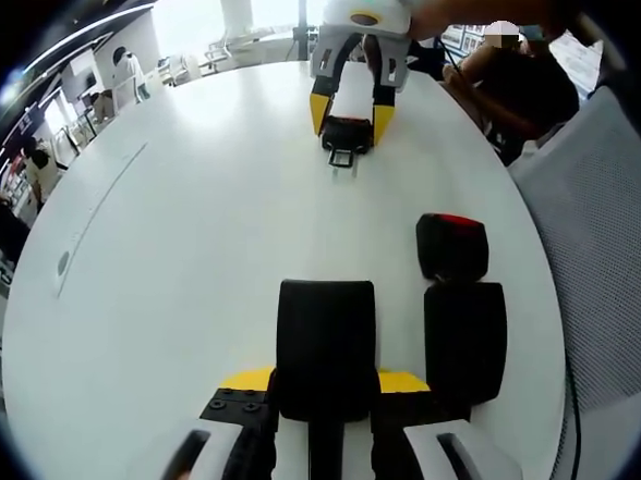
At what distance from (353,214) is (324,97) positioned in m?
0.137

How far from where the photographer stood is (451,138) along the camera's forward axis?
0.253 m

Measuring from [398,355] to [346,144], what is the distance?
192 millimetres

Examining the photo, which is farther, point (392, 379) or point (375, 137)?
point (375, 137)

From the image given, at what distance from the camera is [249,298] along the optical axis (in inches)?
5.44

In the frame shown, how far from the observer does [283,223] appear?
172 millimetres

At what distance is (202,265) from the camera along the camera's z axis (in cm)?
15.1

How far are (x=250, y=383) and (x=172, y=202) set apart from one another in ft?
0.603

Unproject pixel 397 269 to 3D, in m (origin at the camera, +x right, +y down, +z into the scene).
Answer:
(0.052, 0.020, 0.150)

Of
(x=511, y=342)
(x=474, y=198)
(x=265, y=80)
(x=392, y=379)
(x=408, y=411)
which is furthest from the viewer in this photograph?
(x=265, y=80)

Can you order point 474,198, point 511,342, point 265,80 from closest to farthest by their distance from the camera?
1. point 511,342
2. point 474,198
3. point 265,80

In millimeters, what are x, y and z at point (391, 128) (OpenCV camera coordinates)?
(88, -139, 255)

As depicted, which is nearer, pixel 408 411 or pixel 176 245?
pixel 408 411

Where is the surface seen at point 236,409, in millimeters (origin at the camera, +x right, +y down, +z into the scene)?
(-31, 60, 62)

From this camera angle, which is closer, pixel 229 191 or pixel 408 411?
pixel 408 411

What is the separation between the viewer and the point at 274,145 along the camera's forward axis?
0.231 metres

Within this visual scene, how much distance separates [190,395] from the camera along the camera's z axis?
99mm

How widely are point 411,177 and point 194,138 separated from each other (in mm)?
273

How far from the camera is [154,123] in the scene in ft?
1.079

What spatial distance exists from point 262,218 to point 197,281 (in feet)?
0.223

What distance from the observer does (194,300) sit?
13.5 centimetres

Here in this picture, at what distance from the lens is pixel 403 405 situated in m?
0.065
